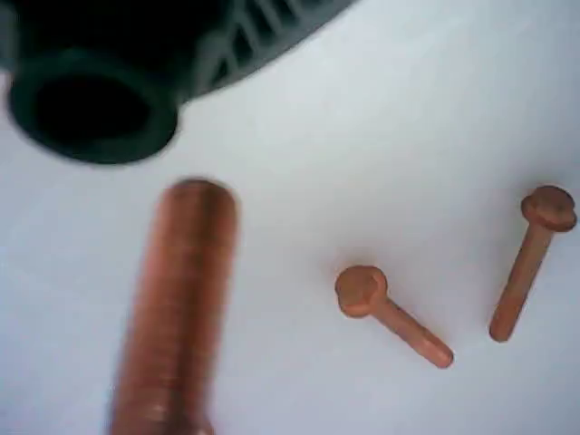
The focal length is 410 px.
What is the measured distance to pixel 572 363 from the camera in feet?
0.713

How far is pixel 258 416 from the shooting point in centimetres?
23.3

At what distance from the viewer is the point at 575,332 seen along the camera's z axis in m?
0.225

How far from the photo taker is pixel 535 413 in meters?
0.206

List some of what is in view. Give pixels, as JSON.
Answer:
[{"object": "sleeve", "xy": [91, 114]}]

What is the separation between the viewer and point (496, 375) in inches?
8.69

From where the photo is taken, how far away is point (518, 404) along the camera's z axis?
0.210 metres
